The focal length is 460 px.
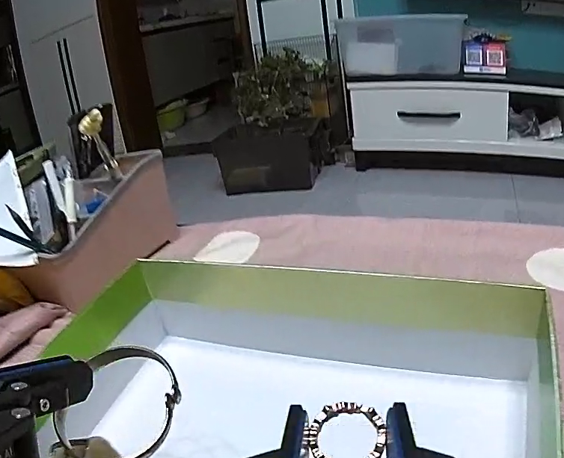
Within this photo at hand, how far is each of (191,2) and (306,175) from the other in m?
2.927

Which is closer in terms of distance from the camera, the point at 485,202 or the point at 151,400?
the point at 151,400

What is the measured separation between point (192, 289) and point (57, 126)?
2.953 meters

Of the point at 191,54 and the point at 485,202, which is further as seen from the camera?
the point at 191,54

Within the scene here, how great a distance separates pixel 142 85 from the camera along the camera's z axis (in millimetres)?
2672

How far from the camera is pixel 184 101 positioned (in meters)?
3.321

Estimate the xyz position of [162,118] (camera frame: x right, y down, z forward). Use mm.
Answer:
(-843, -787, 3105)

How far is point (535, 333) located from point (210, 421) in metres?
0.205

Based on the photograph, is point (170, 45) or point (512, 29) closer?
point (512, 29)

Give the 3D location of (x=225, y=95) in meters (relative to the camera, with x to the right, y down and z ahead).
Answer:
(-0.497, -1.141, 3.798)

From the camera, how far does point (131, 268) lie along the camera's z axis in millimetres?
319

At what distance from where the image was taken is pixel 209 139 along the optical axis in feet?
9.322

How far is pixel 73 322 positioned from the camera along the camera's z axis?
27.1 cm

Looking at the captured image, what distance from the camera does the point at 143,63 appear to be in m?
2.650

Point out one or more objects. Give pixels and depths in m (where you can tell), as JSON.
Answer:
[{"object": "green box", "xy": [553, 383], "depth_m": 0.160}, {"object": "small studded ring bracelet", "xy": [346, 436]}]

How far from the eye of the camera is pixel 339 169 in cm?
192.0

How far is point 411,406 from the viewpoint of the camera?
0.251m

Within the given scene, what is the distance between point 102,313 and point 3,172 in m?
0.316
